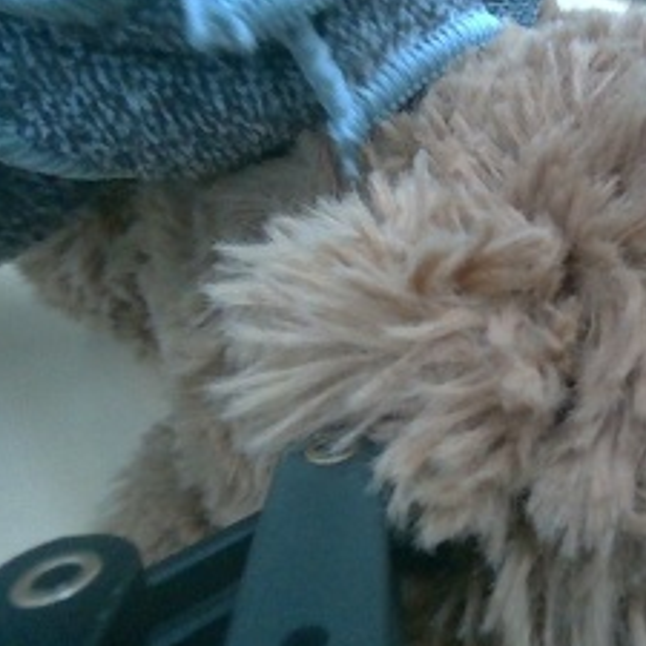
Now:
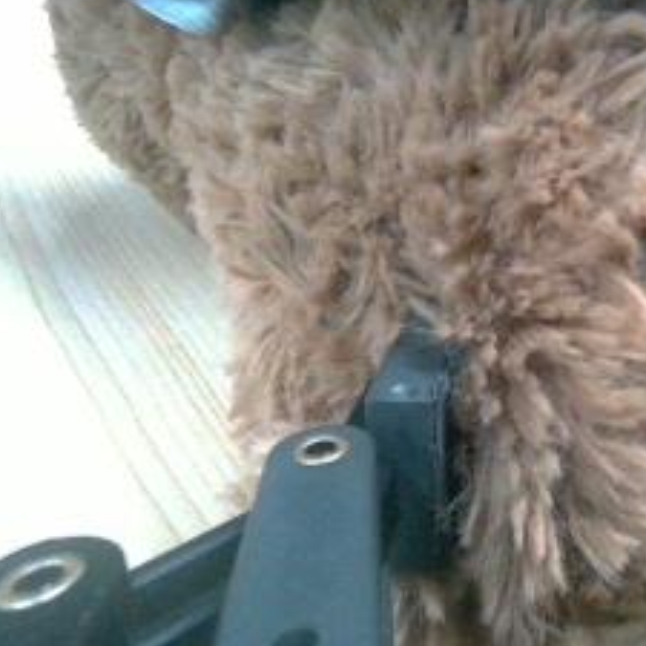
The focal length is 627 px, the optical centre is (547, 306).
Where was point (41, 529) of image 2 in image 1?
out of view
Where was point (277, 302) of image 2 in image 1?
hidden
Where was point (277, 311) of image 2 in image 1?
hidden
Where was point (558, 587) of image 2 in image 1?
out of view
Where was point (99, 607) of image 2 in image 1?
on the gripper
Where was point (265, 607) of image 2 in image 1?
on the gripper
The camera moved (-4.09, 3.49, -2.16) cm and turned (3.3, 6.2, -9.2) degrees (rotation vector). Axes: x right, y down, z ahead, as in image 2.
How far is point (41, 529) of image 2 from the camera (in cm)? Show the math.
In image 1: out of view, so can't triangulate
Depth by eye ≈ 12.3 cm
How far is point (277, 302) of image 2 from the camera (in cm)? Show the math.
In image 1: hidden, so can't triangulate
Depth by eye ≈ 9.1 cm
